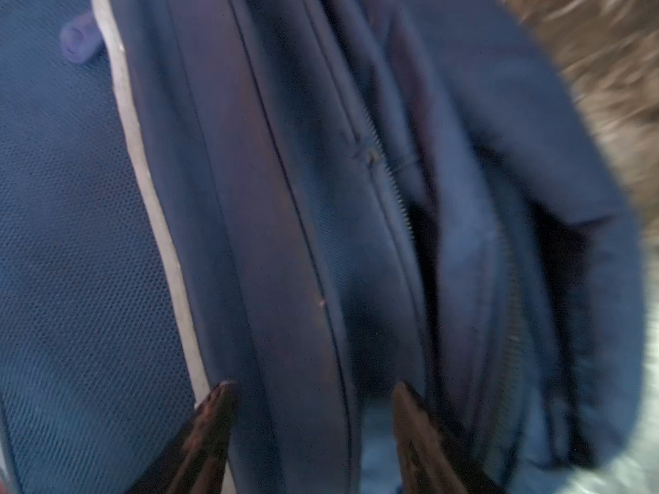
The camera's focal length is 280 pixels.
**Question:** The backpack at pixel <51, 257> is how far from the camera?
**Answer:** Approx. 10.7 cm.

**Question:** distance from camera to point <113, 337>?
**Answer:** Approx. 10.5 cm.

**Question:** Point <19, 242> and point <211, 413>: which one is nearer to the camera?
**Answer:** Point <211, 413>.

**Question:** Please compute the straight-line distance between point <113, 337> and the backpack at pixel <51, 257>.
**Answer:** Approx. 4.1 cm.

